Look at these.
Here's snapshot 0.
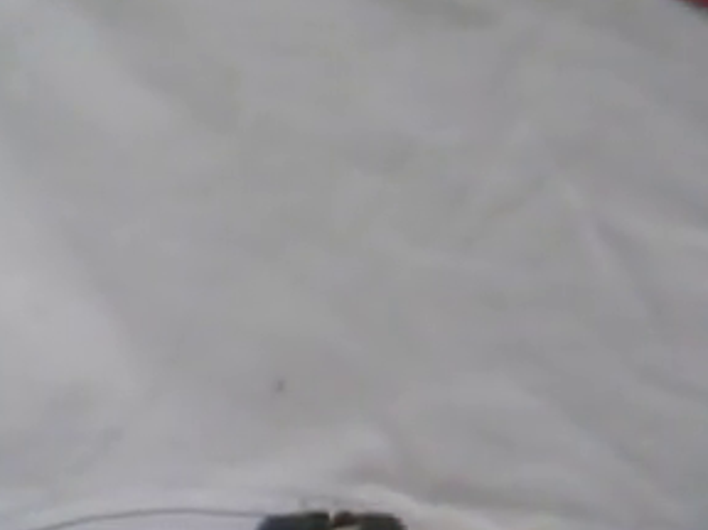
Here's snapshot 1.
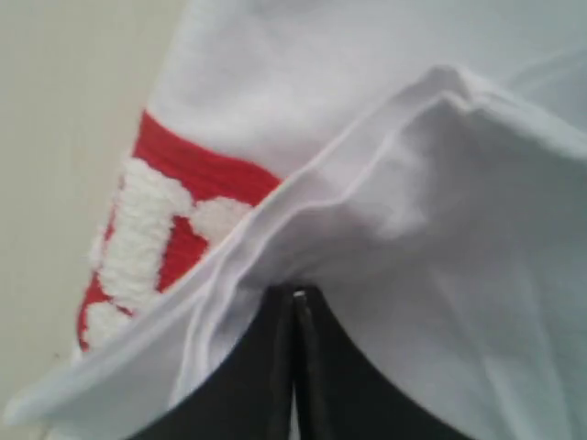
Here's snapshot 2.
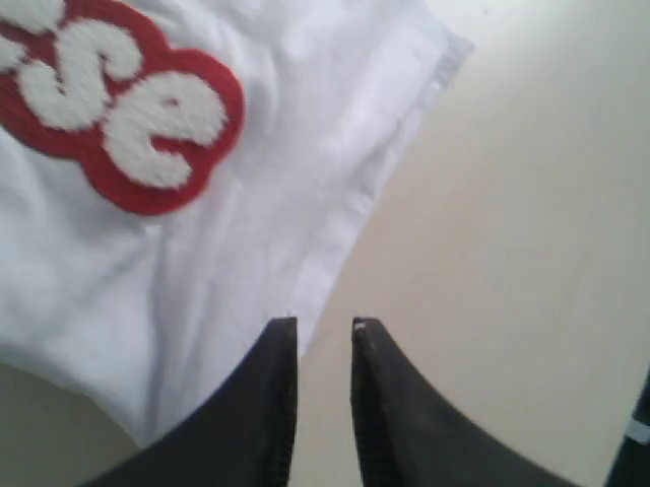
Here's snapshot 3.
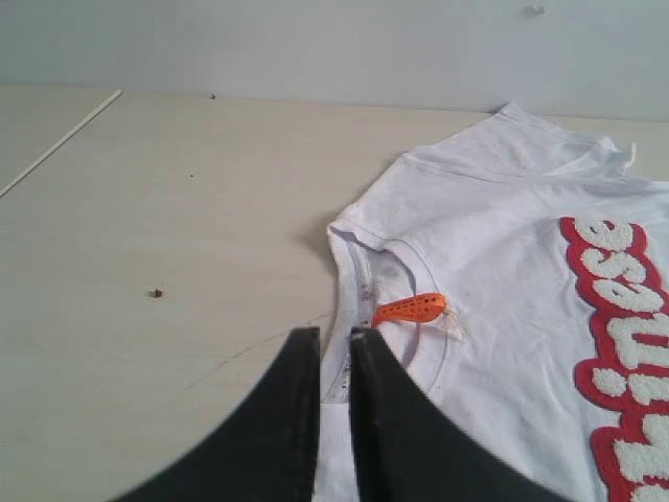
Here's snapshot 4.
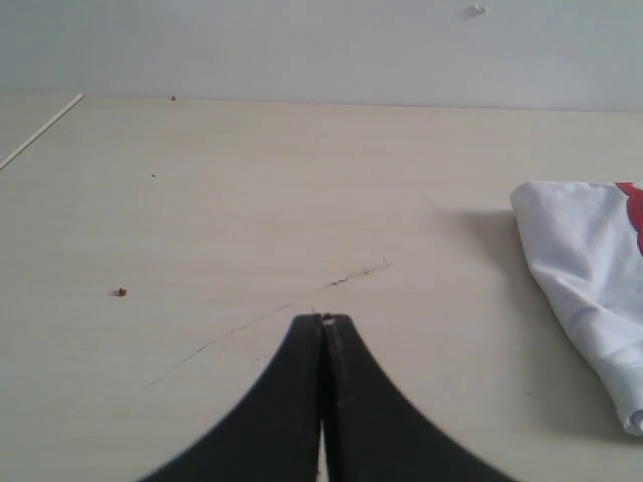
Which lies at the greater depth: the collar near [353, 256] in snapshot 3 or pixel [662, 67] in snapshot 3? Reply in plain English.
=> The more distant is pixel [662, 67] in snapshot 3.
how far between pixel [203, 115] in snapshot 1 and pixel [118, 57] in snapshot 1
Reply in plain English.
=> That's roughly 54mm.
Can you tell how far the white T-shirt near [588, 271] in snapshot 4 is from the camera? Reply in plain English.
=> 369mm.
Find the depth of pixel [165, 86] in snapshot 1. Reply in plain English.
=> Roughly 144mm.
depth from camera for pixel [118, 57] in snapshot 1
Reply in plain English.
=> The depth is 169mm.
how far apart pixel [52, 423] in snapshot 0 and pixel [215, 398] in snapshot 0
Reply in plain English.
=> ~32mm
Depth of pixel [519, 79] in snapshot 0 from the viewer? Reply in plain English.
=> Approximately 186mm.
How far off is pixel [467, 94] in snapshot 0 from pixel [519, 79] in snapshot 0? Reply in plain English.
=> About 8mm apart.
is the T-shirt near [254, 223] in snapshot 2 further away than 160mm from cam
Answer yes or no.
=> yes
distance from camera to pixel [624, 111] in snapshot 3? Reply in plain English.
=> I'd estimate 649mm.
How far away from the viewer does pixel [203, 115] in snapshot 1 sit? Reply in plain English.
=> Maybe 141mm.
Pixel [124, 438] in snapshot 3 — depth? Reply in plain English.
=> Pixel [124, 438] in snapshot 3 sits about 286mm away.
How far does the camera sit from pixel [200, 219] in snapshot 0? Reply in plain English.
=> Estimated at 203mm.
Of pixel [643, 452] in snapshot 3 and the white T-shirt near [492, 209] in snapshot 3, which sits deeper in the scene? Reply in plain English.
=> The white T-shirt near [492, 209] in snapshot 3 is further.
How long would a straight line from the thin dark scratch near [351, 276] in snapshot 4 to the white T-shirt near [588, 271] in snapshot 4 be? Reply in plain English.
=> Approximately 175mm.
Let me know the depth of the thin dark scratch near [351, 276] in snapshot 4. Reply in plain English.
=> 389mm, roughly.
